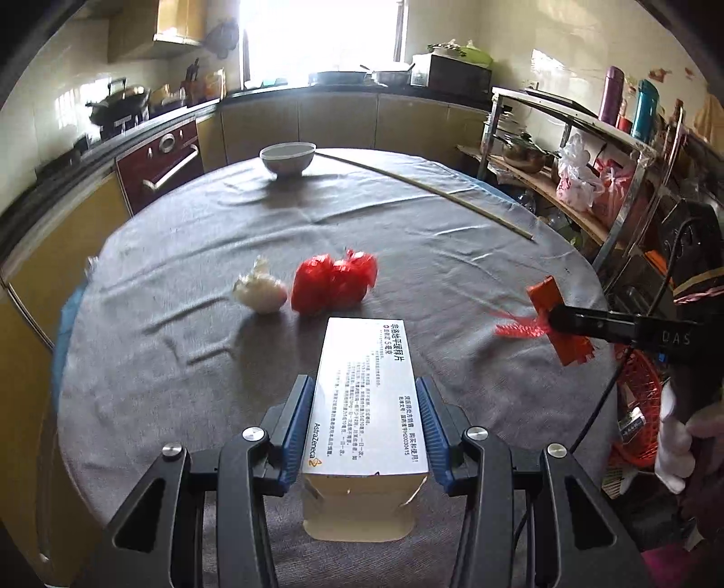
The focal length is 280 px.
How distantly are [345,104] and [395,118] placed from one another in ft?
0.934

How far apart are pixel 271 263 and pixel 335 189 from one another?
234 millimetres

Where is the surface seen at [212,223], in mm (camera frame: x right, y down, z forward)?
(-241, -140, 387)

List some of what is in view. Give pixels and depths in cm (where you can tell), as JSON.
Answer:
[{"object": "crumpled white tissue", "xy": [260, 291], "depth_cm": 24.1}, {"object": "red plastic bag", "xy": [332, 282], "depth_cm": 24.4}, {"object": "red basket", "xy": [636, 407]}, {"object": "round grey table", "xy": [180, 316], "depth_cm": 25.6}, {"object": "long thin stick", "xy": [425, 190], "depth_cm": 49.4}, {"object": "white medicine box", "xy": [366, 393], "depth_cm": 11.4}]

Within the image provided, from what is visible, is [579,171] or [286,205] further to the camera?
[579,171]

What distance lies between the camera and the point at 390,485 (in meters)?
0.087

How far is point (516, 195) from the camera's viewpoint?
1.033 metres

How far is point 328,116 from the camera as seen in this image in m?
1.220

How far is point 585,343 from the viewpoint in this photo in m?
0.146

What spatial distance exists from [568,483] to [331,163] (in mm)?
670

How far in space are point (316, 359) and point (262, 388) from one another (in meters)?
0.053

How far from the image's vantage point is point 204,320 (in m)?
0.255

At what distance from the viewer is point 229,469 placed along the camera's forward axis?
0.202 feet

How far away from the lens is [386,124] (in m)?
1.286

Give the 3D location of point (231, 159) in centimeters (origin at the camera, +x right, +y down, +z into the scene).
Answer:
(-73.4, -85.1, 127.5)

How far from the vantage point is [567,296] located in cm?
31.1

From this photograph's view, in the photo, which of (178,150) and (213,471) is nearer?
(213,471)
